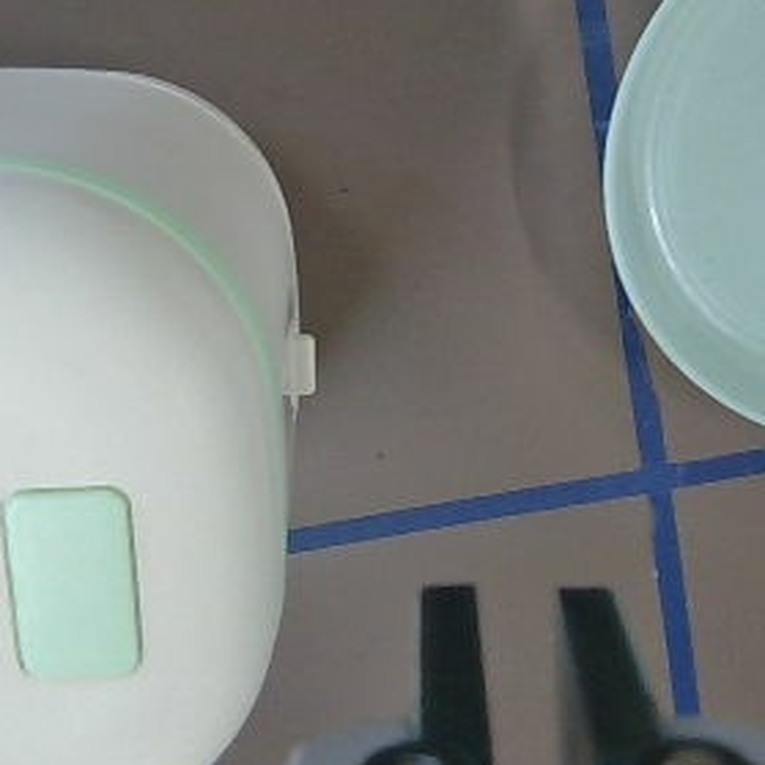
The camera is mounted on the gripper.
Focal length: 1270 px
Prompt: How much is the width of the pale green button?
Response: 25 mm, roughly.

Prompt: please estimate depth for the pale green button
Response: Roughly 259 mm from the viewpoint.

